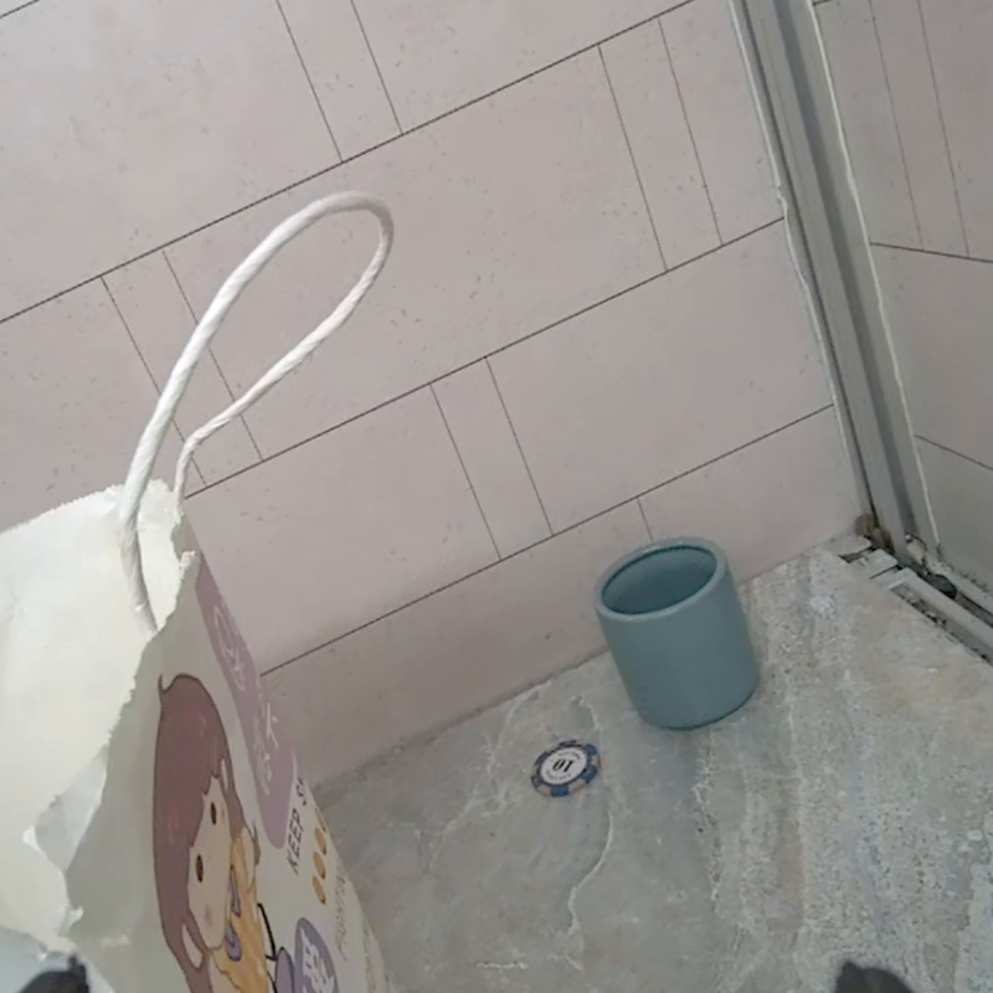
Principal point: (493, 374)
- What is the position of the blue poker chip in centimetres, measured from the camera along the axes x right, y down, z forward?
= (6.4, 15.9, 55.4)
- Identify the blue-grey cup and give its position relative to the camera as x, y, z in centimetres, using the axes x right, y down, z forward.
= (12.8, 10.2, 52.3)
